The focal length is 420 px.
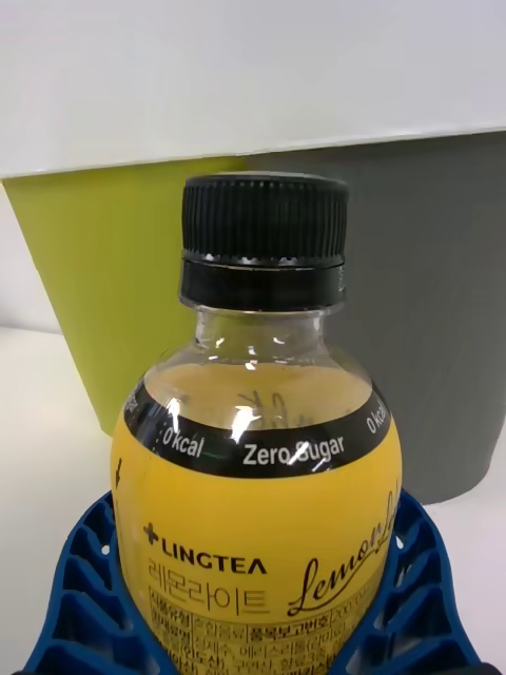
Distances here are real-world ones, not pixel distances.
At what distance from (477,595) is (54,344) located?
57.7cm

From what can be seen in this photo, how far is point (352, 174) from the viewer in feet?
0.60

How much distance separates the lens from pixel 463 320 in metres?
0.21

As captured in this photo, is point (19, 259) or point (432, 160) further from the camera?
point (19, 259)

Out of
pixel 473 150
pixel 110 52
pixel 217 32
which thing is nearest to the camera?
pixel 473 150

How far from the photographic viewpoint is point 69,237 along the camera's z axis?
273 mm

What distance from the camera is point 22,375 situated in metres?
0.52

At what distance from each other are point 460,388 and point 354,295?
0.280ft

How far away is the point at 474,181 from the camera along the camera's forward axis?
0.572ft

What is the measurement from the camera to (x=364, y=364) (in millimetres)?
234

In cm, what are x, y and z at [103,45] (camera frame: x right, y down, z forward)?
(-14.1, -28.7, 39.8)

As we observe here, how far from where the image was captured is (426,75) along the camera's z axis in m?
0.31

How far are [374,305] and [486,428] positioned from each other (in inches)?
4.90

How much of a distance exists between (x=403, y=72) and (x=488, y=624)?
36.3 cm

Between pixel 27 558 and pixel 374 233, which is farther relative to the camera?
pixel 27 558

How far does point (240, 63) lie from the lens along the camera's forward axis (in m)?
0.35

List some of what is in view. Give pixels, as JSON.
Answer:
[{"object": "black cap", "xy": [264, 244]}]

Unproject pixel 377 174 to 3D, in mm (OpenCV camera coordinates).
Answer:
(56, -72, 179)
